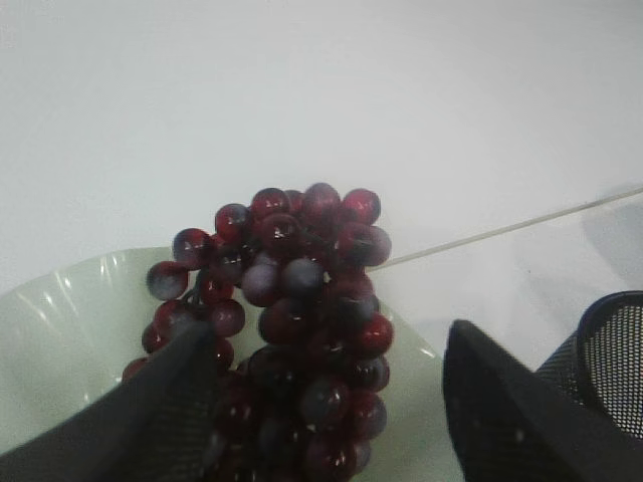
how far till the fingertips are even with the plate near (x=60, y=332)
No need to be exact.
Approx. 0.08 m.
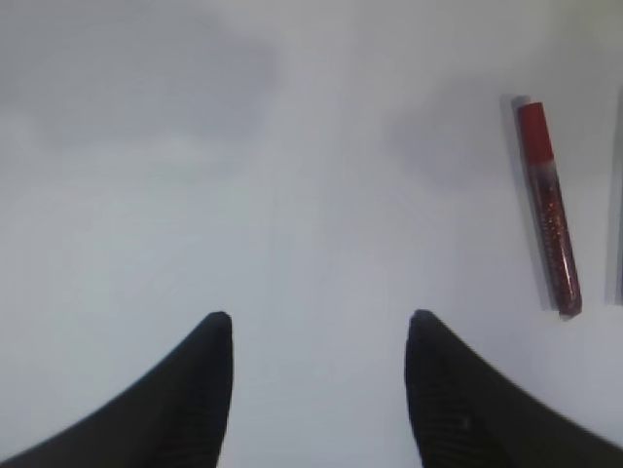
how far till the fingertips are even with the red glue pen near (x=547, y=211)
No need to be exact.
Approx. 0.15 m.
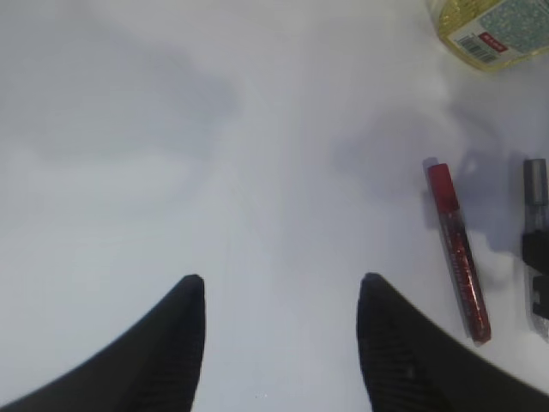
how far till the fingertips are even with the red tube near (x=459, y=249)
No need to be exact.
Approx. 0.15 m.
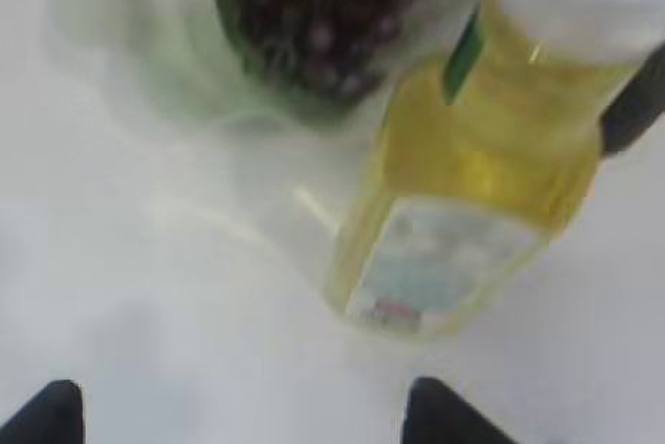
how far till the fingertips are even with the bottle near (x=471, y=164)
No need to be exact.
Approx. 0.09 m.
